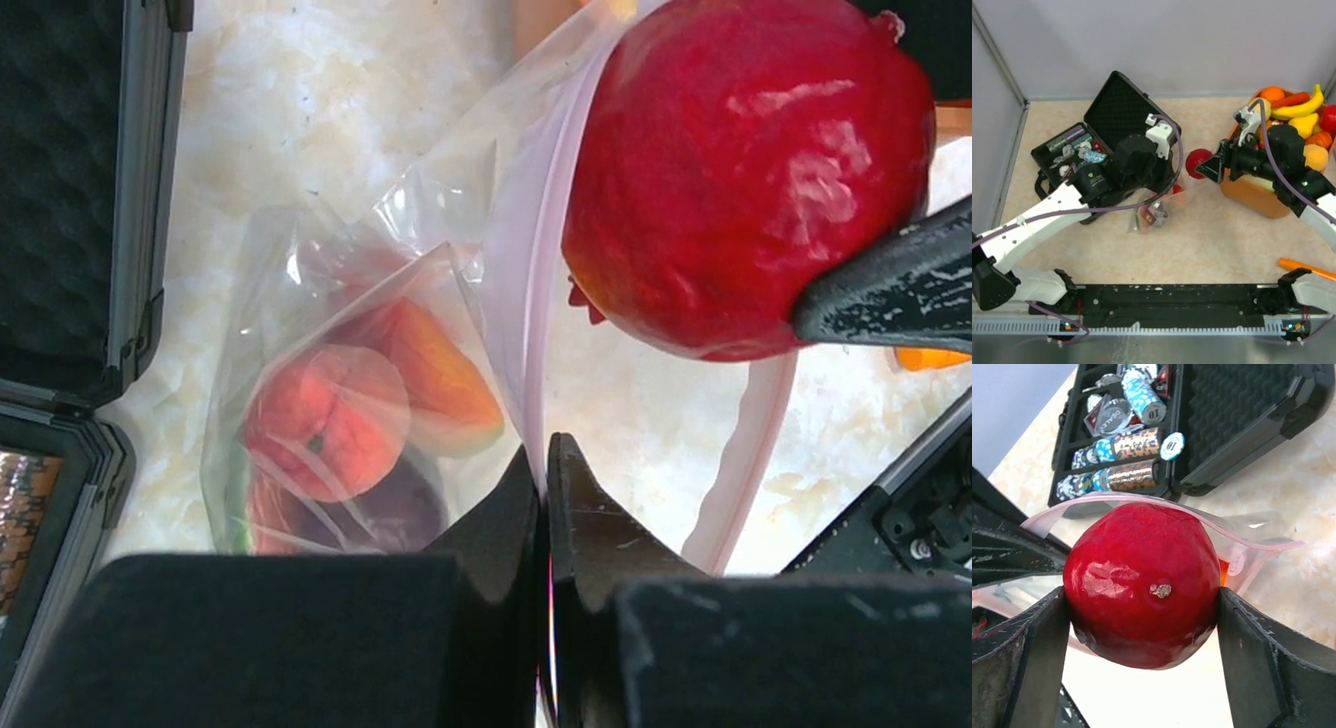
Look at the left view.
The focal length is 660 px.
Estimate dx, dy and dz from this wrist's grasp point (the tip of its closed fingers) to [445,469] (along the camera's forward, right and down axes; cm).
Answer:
(21.6, -3.6, 3.9)

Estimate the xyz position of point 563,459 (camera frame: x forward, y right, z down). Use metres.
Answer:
(0.127, 0.015, 0.019)

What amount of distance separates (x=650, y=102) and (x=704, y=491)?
34.1cm

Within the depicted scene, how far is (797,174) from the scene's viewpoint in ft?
0.348

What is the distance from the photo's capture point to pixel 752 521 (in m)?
0.414

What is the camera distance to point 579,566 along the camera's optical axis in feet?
0.257

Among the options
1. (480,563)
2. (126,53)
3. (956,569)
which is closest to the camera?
(480,563)

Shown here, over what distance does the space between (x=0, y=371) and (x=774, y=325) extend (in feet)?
1.044

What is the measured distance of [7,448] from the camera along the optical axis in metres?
0.293

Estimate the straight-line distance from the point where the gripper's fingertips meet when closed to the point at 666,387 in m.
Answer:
0.283

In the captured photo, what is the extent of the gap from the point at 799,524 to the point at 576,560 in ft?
1.319

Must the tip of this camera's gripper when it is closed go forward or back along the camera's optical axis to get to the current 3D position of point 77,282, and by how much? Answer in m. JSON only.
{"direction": "forward", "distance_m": 0.148}

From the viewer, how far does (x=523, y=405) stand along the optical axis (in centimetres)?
12.4

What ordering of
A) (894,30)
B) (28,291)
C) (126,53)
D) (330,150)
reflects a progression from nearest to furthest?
(894,30), (126,53), (28,291), (330,150)

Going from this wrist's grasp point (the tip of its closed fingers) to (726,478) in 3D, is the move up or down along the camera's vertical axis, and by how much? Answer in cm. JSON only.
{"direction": "down", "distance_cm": 5.5}

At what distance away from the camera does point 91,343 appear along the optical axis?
0.310 meters

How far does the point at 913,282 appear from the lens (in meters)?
0.103

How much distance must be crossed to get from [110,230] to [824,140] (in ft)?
0.905

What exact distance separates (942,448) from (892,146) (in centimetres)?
42.8

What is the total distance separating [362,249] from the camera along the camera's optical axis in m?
0.387

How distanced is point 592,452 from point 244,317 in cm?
21.6

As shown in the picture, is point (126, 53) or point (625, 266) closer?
point (625, 266)

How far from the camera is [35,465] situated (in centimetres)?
29.4

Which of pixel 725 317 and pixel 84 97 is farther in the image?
pixel 84 97

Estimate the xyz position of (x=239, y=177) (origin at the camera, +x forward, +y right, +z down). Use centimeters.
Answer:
(38.1, -13.7, -10.4)

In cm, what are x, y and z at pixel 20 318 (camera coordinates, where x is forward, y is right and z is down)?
(30.5, -20.2, -2.0)

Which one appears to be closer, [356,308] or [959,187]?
[356,308]
